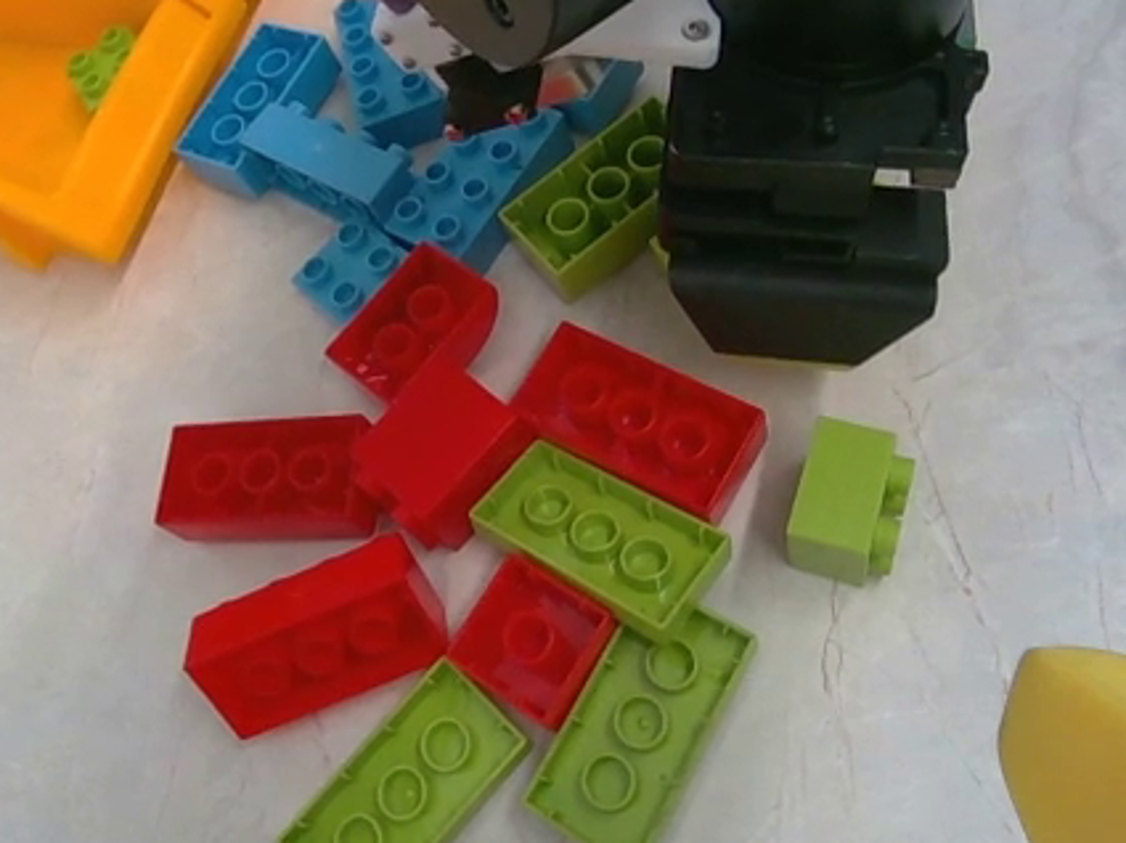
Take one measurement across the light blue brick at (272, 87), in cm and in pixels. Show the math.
True span ≈ 6.9 cm
Edges: (210, 184), (309, 33)
Span in the image = √((309 - 210)² + (184 - 33)²) = 181 px
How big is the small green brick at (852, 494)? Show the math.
True span ≈ 3.9 cm
Edges: (832, 577), (870, 427)
Span in the image = √((870 - 832)² + (577 - 427)²) = 155 px
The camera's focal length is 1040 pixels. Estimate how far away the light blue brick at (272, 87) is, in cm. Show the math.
Depth = focal length · true span / span in the image = 1040 · 6.9 / 181 = 39.6 cm
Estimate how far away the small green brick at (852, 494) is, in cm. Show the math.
Depth = focal length · true span / span in the image = 1040 · 3.9 / 155 = 26.2 cm
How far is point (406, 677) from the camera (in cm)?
28.8
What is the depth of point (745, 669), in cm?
26.4
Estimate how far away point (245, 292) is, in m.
0.37
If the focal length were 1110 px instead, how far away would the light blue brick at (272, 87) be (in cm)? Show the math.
Depth = focal length · true span / span in the image = 1110 · 6.9 / 181 = 42.3 cm
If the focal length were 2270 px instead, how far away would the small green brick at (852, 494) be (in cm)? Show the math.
Depth = focal length · true span / span in the image = 2270 · 3.9 / 155 = 57.1 cm
